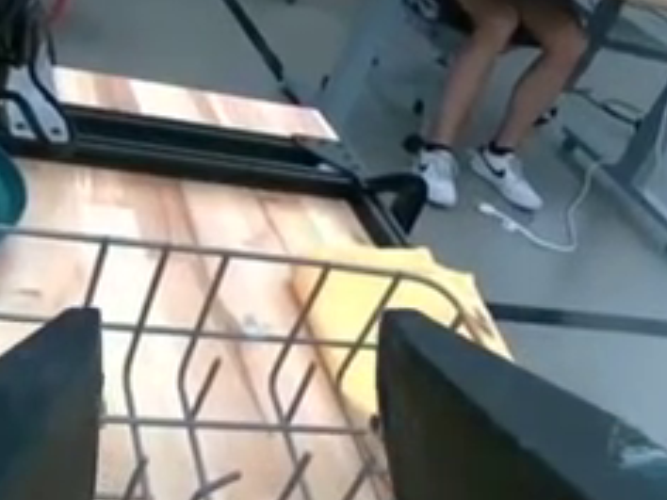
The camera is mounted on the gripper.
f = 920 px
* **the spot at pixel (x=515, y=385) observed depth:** 8.6 cm
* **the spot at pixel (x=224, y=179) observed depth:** 82.0 cm
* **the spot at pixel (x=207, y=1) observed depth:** 350.3 cm
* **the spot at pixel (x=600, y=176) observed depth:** 340.6 cm
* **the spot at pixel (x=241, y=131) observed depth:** 88.8 cm
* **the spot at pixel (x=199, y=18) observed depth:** 333.8 cm
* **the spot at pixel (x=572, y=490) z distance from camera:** 6.9 cm
